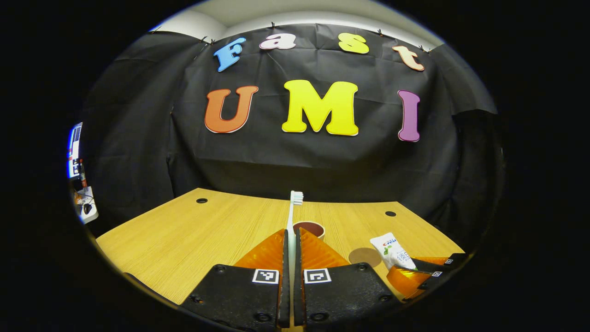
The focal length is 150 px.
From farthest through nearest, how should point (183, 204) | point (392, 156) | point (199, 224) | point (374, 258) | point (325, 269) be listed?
point (392, 156)
point (183, 204)
point (199, 224)
point (374, 258)
point (325, 269)

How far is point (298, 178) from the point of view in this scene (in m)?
0.641

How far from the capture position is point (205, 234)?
32.1 cm

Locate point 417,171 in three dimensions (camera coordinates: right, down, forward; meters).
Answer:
(0.640, 0.008, 0.555)

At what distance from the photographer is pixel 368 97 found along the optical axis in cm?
55.4

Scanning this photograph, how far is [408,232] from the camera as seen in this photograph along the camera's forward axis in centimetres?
33.8

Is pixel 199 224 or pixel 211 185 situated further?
pixel 211 185

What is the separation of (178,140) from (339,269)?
906 millimetres

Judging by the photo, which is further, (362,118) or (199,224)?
(362,118)

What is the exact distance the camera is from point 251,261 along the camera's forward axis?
0.082m

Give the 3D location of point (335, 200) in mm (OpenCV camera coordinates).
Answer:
(201, 165, 660)

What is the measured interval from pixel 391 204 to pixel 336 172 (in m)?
0.337

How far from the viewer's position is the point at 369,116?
57.0 centimetres

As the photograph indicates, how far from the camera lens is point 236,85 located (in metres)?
0.606

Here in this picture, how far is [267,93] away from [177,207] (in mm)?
683

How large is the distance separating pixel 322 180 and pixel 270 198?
0.257 meters

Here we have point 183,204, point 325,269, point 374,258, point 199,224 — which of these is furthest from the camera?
point 183,204

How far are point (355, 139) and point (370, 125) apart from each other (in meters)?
0.110

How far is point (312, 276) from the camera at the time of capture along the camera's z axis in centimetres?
6.1

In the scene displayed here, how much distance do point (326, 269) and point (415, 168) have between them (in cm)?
78.5

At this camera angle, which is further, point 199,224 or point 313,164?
point 313,164

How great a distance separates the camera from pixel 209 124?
63.2 centimetres

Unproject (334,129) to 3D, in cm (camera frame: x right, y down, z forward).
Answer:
(18.1, -19.9, 59.9)
